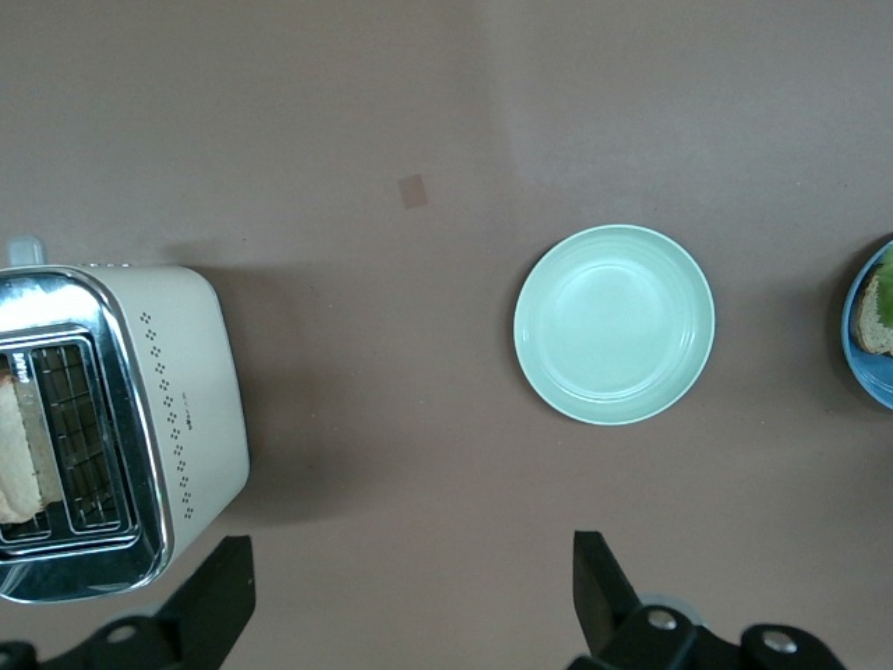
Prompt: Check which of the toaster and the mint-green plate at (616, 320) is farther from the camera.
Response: mint-green plate

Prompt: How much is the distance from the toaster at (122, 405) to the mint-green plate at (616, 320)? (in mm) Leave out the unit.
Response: 441

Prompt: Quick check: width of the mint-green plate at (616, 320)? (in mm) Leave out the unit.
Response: 199

